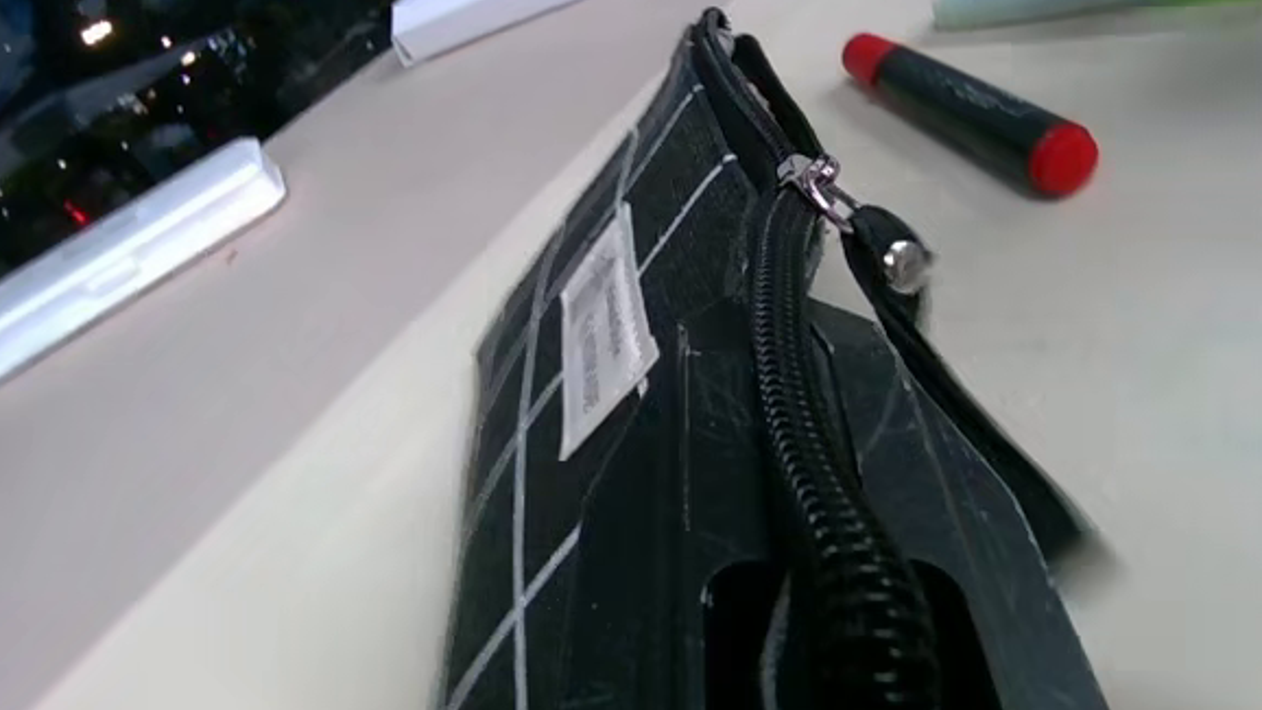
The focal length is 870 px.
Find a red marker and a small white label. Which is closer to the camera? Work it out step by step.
Red marker: at (1038, 149), depth ≈ 21.3 cm
Small white label: at (605, 339), depth ≈ 15.0 cm
Depths: 15.0 < 21.3
Closer to the camera: small white label
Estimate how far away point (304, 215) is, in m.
0.48
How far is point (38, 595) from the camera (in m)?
0.27
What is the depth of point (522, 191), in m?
0.36
